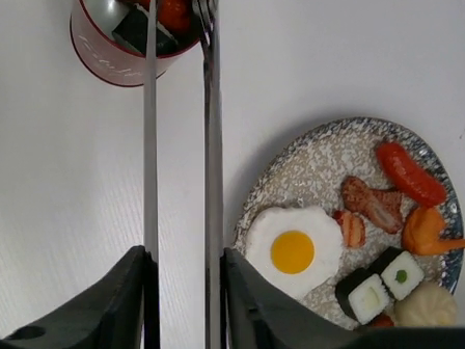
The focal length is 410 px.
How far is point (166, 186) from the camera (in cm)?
34.5
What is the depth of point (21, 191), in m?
0.31
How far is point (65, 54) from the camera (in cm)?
31.1
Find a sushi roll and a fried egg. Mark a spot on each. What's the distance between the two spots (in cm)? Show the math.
Sushi roll: at (362, 297), depth ≈ 38.2 cm
Fried egg: at (293, 243), depth ≈ 35.7 cm
Offset in the image plane ≈ 9.1 cm
Depth offset = 38.2 - 35.7 = 2.5 cm
Distance = √(offset in the image plane² + depth offset²) = √(9.1² + 2.5²) = 9.4 cm
